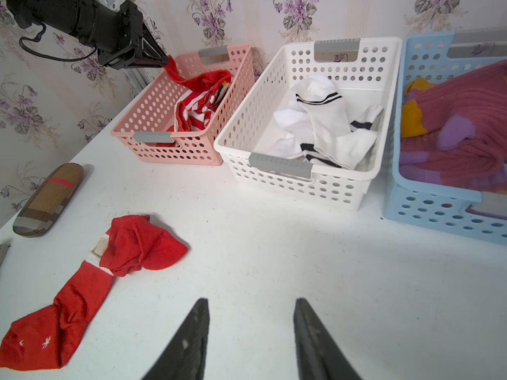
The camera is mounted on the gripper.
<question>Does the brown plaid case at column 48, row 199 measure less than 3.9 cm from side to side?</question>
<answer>no</answer>
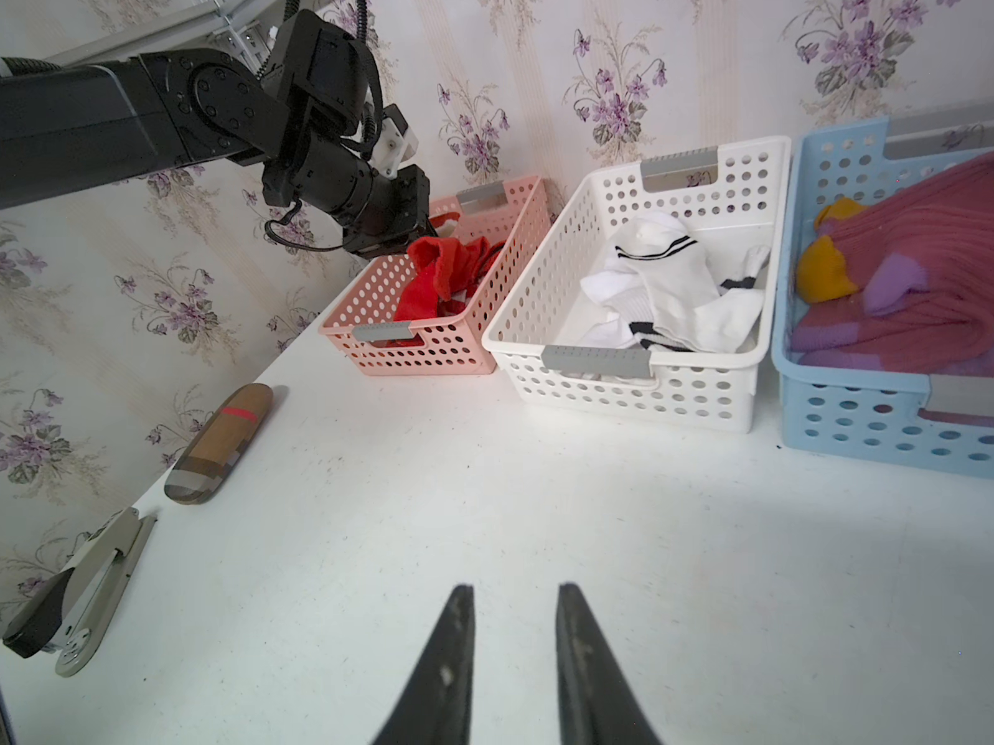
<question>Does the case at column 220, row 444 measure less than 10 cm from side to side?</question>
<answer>yes</answer>
